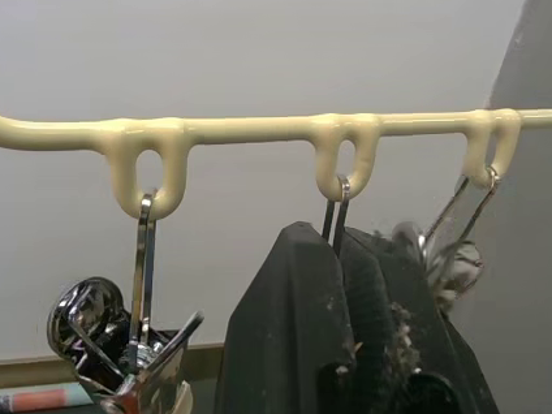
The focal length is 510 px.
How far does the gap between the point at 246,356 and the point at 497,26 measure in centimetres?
85.9

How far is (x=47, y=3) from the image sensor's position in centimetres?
59.9

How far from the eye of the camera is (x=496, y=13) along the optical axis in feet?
2.555

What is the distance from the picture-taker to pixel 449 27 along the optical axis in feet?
2.535

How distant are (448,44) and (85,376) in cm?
77.8

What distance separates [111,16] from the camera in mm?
628

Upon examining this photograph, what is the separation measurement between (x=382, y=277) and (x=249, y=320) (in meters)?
0.021

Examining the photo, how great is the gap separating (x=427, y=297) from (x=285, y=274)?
0.021 m

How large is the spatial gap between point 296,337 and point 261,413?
0.011 metres

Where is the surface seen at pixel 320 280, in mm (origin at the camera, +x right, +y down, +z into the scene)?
(7, 11, 74)

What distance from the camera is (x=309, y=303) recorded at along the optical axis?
7.0 cm

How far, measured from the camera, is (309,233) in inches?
3.51

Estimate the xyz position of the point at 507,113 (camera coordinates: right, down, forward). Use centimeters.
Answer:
(6.1, -2.5, 13.4)

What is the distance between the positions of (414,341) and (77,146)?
2.86 inches

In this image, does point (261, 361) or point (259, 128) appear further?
point (259, 128)

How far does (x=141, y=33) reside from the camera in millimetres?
653

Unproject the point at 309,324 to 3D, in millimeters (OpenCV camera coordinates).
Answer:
(4, 15, 67)

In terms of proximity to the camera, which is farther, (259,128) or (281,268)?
(259,128)

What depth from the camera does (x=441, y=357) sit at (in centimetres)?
6.6

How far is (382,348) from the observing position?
0.067m
